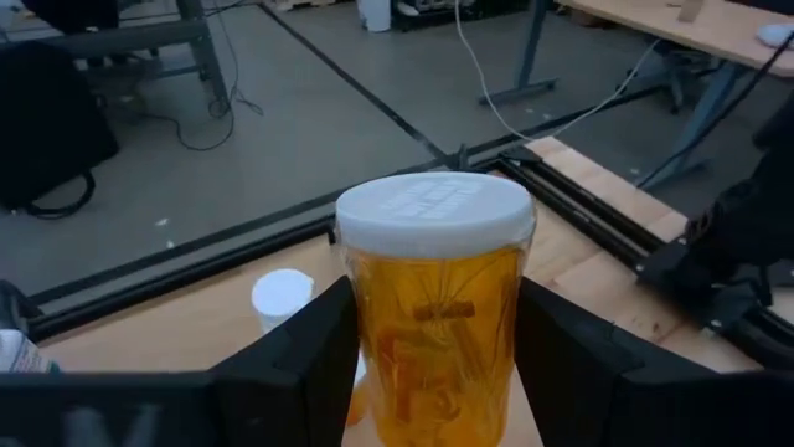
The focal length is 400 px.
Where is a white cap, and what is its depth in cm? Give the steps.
Pixel: (431, 215)
Opposite edges: (336, 215), (532, 215)
Size in the image = 532 - 336 = 196 px
Physical size ≈ 4.2 cm
Depth = focal length · physical size / size in the image = 400 · 4.2 / 196 = 8.6 cm
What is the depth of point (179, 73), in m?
2.461
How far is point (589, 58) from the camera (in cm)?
337.5
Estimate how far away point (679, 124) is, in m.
2.591
